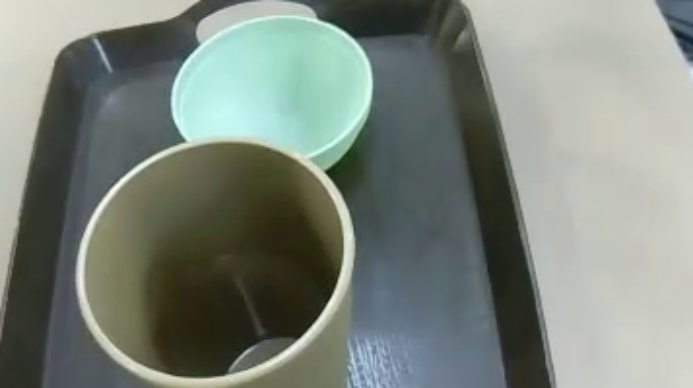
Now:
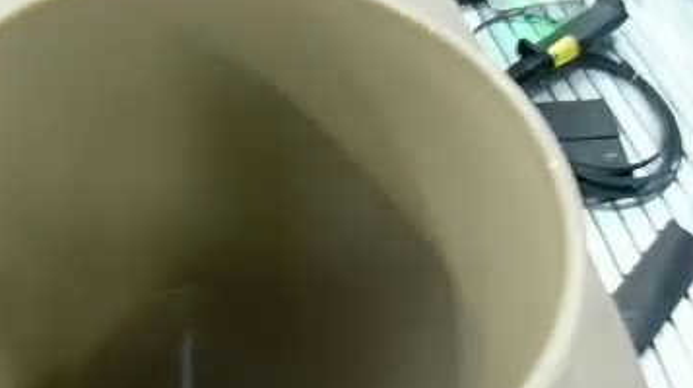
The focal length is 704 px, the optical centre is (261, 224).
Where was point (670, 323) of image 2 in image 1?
out of view
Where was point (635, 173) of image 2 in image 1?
out of view
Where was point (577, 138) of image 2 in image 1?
out of view
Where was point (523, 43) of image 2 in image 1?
out of view
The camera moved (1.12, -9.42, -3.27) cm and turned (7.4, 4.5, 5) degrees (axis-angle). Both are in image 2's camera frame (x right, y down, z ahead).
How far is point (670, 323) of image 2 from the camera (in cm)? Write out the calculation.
Match in image 1: out of view, so can't triangulate
Depth by eye ≈ 57.9 cm
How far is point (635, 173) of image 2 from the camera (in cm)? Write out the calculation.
Match in image 1: out of view, so can't triangulate
Depth by eye ≈ 68.2 cm
